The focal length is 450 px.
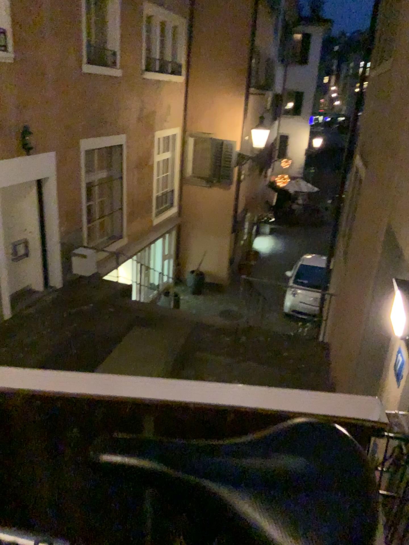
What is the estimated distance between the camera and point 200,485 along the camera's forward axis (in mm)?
426

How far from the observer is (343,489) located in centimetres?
39

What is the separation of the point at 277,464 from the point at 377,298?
349 centimetres

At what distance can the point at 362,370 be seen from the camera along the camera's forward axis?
3.92 metres

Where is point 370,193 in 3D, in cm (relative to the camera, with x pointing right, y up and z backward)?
(147, 64, -400)

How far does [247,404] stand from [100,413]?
9.1 inches

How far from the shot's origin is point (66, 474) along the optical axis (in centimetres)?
84

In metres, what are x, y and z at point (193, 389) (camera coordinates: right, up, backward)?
(-0.02, -0.19, -0.72)

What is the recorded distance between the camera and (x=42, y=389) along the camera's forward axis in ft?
2.34

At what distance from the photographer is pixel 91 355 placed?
14.9 feet

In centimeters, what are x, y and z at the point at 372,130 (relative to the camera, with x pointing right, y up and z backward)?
(157, 127, -420)

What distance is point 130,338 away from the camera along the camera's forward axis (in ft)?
16.2

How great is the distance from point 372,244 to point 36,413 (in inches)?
133

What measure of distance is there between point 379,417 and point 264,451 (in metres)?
0.34

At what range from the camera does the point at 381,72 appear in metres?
4.20

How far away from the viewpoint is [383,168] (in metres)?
3.69

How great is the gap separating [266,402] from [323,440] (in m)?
0.27
